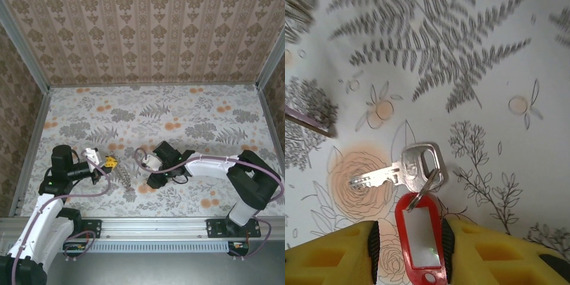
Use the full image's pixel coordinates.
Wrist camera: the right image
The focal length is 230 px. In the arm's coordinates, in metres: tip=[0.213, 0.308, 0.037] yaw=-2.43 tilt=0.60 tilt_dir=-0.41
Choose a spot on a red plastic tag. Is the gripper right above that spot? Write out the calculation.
Red plastic tag: at (422, 241)
Going straight down, the gripper lands at: (422, 218)
Gap right in the picture ≈ -0.001 m
Gap up in the picture ≈ -0.011 m
Picture right, in the arm's axes = (cos(yaw), sin(yaw)) = (cos(-2.43), sin(-2.43)) = (-0.757, -0.653)
Picture up, in the arm's axes = (-sin(yaw), cos(yaw)) = (0.653, -0.757)
Move = gap right × picture right + gap up × picture up = -0.001 × (-0.757, -0.653) + (-0.011) × (0.653, -0.757) = (-0.006, 0.009) m
New position = tip + move = (0.213, 0.308) + (-0.006, 0.009) = (0.207, 0.317) m
Distance to move = √((-0.006)² + 0.009²) = 0.011 m
Lined up (within 0.02 m)? 0.011 < 0.02, so yes
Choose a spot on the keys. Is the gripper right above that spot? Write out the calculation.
Keys: at (418, 163)
Going straight down, the gripper lands at: (422, 218)
Gap right in the picture ≈ -0.002 m
Gap up in the picture ≈ 0.027 m
Picture right, in the arm's axes = (cos(yaw), sin(yaw)) = (cos(-2.43), sin(-2.43)) = (-0.757, -0.653)
Picture up, in the arm's axes = (-sin(yaw), cos(yaw)) = (0.653, -0.757)
Move = gap right × picture right + gap up × picture up = -0.002 × (-0.757, -0.653) + 0.027 × (0.653, -0.757) = (0.019, -0.019) m
New position = tip + move = (0.213, 0.308) + (0.019, -0.019) = (0.232, 0.289) m
Distance to move = √(0.019² + (-0.019)²) = 0.027 m
Lined up (within 0.02 m)? 0.027 ≥ 0.02, so no
